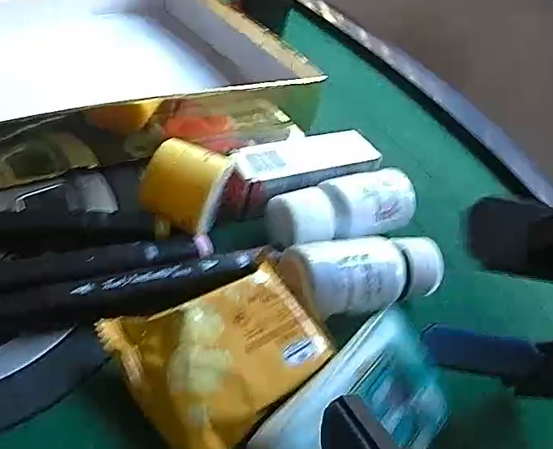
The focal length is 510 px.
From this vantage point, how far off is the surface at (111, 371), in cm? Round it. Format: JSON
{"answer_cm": 18}
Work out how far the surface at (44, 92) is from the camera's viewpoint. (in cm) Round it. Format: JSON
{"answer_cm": 31}
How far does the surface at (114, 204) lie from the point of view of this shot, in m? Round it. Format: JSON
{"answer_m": 0.25}
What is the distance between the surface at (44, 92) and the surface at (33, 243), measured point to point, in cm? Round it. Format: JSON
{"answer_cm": 15}
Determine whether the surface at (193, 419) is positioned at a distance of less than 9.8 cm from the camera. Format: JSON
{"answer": false}
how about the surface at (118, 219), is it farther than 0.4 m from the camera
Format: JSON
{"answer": false}
